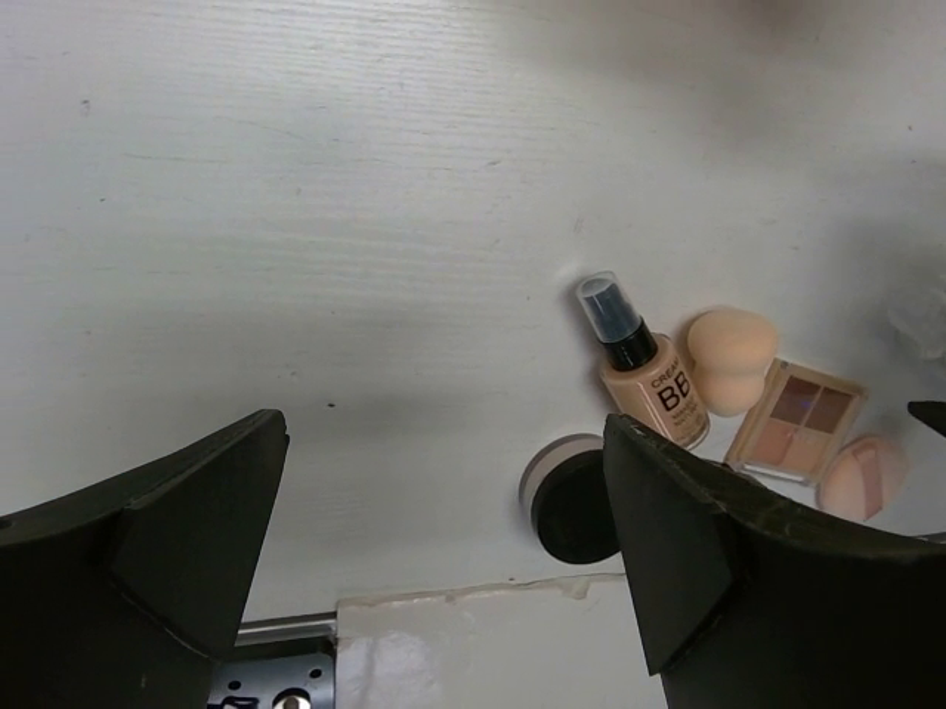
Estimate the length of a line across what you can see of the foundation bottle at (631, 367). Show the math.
Real size ≈ 3.5 cm
Opposite edges: (605, 382), (672, 344)
Apparent size = sqrt((672 - 605)^2 + (382 - 344)^2) = 77 px
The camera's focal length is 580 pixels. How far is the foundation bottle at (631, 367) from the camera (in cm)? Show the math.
Distance = focal length * real size / apparent size = 580 * 3.5 / 77 = 26.4 cm
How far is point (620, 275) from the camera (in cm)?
27.7
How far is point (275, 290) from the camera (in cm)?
24.0
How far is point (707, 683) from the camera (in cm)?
8.6
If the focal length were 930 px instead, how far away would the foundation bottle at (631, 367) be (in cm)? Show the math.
Distance = focal length * real size / apparent size = 930 * 3.5 / 77 = 42.3 cm
